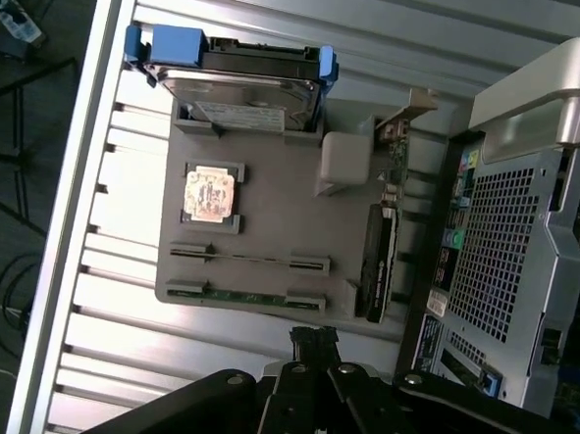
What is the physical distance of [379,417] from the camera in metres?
0.08

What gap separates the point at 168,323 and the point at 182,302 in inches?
1.16

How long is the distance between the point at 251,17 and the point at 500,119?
0.24 m

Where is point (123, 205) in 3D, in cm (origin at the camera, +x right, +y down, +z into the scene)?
(-16.0, -1.1, 37.1)

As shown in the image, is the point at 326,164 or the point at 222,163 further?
the point at 222,163

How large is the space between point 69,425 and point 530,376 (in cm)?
40.3

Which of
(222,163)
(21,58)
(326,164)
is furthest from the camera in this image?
(21,58)

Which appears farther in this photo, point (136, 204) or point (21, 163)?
point (21, 163)

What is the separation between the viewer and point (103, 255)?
0.37 m

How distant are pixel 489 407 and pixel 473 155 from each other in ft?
0.93

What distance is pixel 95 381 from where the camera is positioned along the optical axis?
0.37m

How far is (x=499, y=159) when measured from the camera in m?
0.29

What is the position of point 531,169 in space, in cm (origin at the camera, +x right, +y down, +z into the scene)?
(15.4, -3.0, 24.3)

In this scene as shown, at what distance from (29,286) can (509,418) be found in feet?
4.69

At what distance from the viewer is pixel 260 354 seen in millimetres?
373

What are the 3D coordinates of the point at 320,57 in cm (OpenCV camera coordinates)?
(1.6, -8.6, 20.8)

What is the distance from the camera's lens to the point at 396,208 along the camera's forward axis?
11.52 inches

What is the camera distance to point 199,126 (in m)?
0.33

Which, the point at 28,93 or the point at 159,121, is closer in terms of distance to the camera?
the point at 159,121

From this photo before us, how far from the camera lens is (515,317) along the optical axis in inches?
8.85

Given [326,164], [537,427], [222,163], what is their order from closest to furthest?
[537,427] < [326,164] < [222,163]

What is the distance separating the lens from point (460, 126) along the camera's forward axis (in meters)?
0.33

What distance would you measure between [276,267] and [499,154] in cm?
20.9
